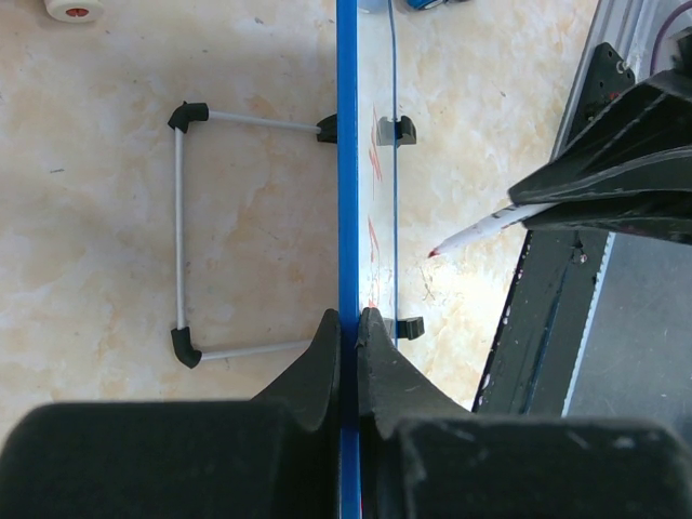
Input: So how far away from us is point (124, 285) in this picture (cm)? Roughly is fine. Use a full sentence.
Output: Point (124, 285) sits 27 cm from the camera.
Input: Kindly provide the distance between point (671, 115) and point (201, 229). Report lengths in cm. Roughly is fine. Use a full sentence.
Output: Measured in 3D, the distance from point (671, 115) to point (201, 229) is 25 cm.
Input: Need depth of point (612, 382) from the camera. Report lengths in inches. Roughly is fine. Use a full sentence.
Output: In camera coordinates, point (612, 382) has a depth of 21 in.
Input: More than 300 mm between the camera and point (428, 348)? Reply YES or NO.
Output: YES
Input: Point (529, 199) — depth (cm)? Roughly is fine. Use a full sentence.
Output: From where the picture was taken, point (529, 199) is about 23 cm away.
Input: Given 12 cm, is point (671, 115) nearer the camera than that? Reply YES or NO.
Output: NO
